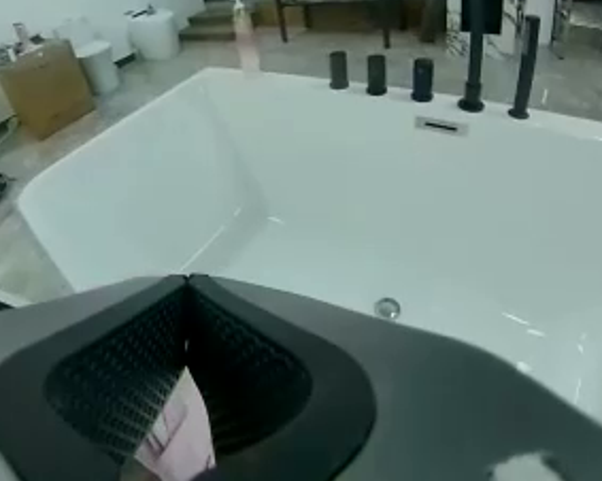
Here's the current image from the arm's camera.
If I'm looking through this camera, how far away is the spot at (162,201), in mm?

864 mm

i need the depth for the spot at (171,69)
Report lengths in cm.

247.2 cm

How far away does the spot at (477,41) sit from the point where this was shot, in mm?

516 mm

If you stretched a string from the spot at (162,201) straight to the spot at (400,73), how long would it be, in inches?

70.2 in

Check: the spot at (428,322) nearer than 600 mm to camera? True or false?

false

